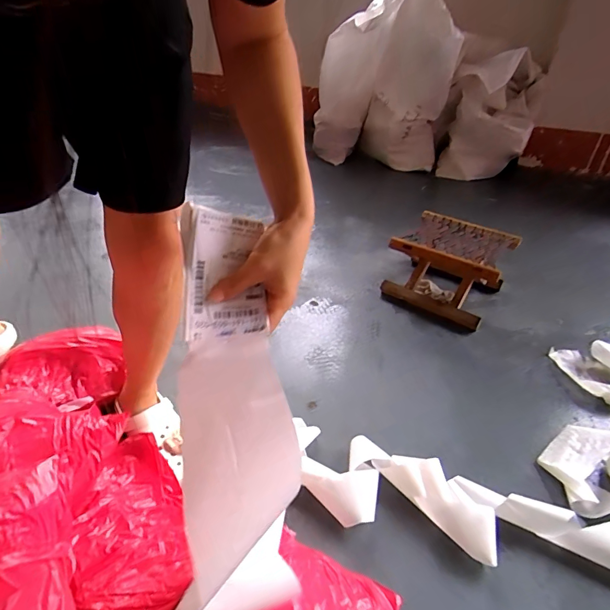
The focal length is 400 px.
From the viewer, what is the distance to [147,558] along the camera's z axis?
1.648 feet

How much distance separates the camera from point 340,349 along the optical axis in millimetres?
941

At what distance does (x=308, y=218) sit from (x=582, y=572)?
2.128 ft

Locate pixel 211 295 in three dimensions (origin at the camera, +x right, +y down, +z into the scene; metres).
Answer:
(-0.091, -0.009, 0.394)

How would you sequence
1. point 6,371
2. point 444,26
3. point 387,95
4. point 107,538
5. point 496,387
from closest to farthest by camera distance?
1. point 107,538
2. point 6,371
3. point 496,387
4. point 444,26
5. point 387,95

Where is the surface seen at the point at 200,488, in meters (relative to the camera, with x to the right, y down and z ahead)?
(-0.064, 0.112, 0.245)

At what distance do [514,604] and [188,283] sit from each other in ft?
1.980

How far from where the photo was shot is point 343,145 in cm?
195.5

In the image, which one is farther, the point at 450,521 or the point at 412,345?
the point at 412,345

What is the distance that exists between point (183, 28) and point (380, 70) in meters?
1.517

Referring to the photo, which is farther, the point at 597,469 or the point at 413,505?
the point at 597,469

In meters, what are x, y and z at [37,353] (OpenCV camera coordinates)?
(-0.486, 0.089, 0.732)

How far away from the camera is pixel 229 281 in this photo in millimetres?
400

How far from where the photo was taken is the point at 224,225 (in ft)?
1.317

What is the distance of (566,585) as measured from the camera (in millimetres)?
563

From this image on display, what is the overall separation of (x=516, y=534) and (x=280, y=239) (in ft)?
1.959

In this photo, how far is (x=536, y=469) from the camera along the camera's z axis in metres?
0.705

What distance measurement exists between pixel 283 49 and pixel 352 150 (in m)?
1.661

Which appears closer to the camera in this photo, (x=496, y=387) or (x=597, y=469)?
(x=597, y=469)

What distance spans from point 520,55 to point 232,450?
6.279 ft

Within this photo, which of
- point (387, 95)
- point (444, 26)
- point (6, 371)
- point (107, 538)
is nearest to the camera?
point (107, 538)

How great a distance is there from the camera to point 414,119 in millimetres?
1784

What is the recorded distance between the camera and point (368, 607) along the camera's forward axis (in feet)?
1.708
